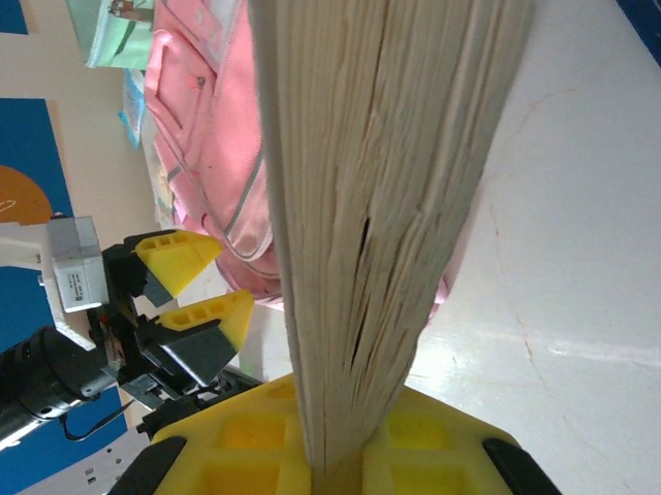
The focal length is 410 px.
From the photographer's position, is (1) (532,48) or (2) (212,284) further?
(2) (212,284)

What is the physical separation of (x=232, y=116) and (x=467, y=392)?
0.995 feet

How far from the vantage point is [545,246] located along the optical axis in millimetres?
232

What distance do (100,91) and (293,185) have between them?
2.848ft

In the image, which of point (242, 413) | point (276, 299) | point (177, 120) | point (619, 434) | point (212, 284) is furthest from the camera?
point (212, 284)

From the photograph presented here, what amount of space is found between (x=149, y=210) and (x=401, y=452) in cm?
83.8

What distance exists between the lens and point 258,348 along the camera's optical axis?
55.1 centimetres

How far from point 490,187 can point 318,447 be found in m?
0.22

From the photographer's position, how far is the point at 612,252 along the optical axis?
206mm

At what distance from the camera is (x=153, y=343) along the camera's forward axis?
0.24 m

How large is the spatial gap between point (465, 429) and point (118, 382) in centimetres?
25.1

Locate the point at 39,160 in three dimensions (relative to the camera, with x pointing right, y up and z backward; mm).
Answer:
(-501, 152, -697)

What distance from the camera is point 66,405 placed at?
0.871ft

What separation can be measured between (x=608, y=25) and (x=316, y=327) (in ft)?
0.71

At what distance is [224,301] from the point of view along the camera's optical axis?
274 mm

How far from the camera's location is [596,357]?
22.3cm

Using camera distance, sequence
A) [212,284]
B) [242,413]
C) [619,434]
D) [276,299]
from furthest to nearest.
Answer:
[212,284] > [276,299] > [619,434] > [242,413]

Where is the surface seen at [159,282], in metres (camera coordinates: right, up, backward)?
(-0.135, -0.027, -0.322)

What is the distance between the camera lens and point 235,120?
36.5 cm

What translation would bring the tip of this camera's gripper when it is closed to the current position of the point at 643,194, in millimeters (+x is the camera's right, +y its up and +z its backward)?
(149, 59, -97)

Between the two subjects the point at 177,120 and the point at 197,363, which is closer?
the point at 197,363

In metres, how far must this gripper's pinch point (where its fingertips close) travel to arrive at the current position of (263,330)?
0.45

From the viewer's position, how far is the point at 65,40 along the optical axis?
28.52 inches

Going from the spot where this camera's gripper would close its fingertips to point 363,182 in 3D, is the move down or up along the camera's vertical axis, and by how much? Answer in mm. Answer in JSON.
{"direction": "up", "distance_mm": 43}

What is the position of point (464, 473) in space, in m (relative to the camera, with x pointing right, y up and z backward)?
(0.020, -0.033, -0.059)

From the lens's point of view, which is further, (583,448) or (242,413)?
(583,448)

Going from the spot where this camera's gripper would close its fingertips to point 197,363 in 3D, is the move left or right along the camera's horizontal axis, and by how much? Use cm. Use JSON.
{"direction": "left", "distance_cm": 8.7}
